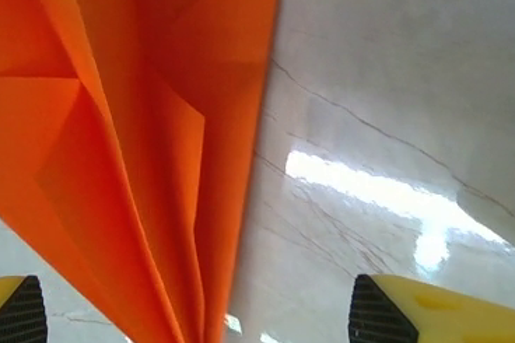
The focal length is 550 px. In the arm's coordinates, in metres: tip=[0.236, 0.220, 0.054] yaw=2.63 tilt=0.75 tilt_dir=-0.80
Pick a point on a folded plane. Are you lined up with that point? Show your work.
Folded plane: at (97, 24)
Going straight down, the gripper lands at: (329, 207)
Offset right in the picture: about -0.040 m
Offset up in the picture: about 0.043 m
Picture right, in the arm's axes = (cos(yaw), sin(yaw)) = (cos(2.63), sin(2.63)) = (-0.872, 0.490)
Picture up, in the arm's axes = (-sin(yaw), cos(yaw)) = (-0.490, -0.872)
Move = offset right * picture right + offset up * picture up = -0.040 * (-0.872, 0.490) + 0.043 * (-0.490, -0.872) = (0.014, -0.057) m
New position = tip + move = (0.236, 0.220) + (0.014, -0.057) = (0.250, 0.163) m
Length of the move = sqrt(0.014^2 + (-0.057)^2) = 0.059 m
Lined up (within 0.02 m)? 0.059 >= 0.02, so no
